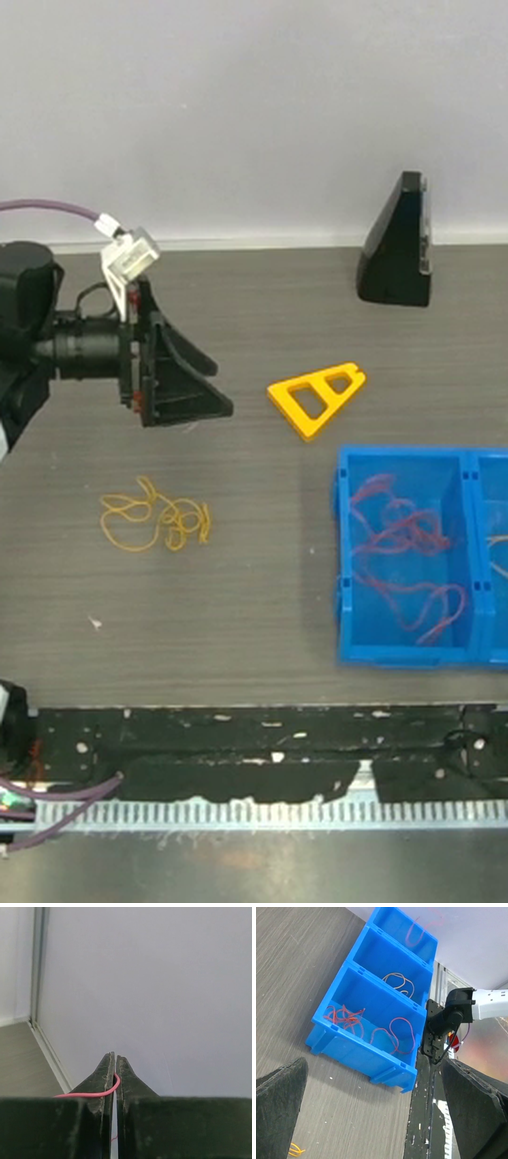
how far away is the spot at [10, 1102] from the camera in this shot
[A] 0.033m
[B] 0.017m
[A] 0.033m

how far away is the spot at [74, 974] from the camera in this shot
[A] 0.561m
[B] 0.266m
[A] 0.561m

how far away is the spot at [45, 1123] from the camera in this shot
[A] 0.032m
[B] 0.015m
[A] 0.032m

